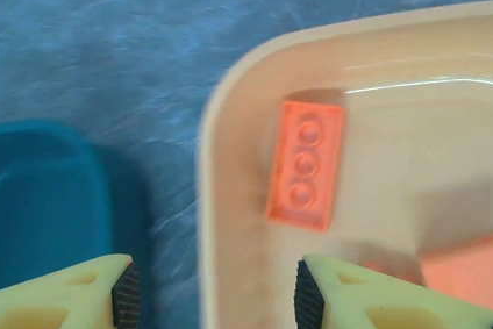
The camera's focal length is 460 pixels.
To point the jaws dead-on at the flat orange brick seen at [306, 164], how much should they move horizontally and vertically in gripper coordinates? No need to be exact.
The gripper should go 2 inches to the right and 2 inches down.
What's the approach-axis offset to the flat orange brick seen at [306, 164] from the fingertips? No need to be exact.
Close to 5 inches.
